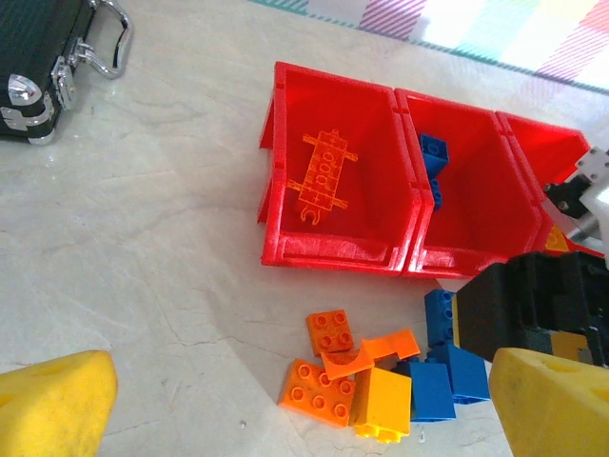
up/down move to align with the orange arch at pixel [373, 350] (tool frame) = down 12.3 cm
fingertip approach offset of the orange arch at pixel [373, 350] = 13.4 cm
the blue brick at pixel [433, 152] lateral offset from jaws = right 14.1 cm
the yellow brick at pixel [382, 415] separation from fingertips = 19.0 cm
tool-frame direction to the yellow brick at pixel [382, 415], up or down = down
